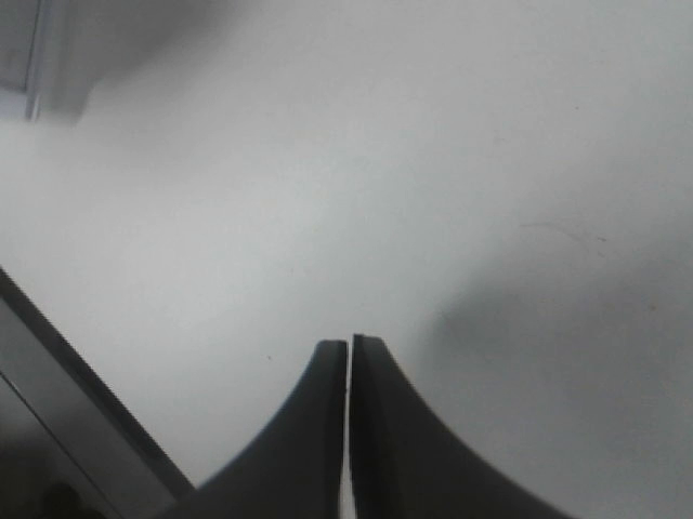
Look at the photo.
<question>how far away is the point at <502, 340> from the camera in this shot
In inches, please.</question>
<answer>Roughly 7.4 in.</answer>
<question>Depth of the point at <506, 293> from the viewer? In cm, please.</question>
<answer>I'd say 18.8 cm.</answer>
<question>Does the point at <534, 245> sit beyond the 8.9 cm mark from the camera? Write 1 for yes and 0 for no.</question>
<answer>1</answer>
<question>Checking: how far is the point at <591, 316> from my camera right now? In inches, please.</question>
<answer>About 7.2 in.</answer>
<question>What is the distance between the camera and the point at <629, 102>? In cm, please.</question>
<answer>About 18.1 cm.</answer>
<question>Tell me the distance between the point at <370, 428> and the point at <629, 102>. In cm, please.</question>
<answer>Around 15.2 cm, point to point.</answer>
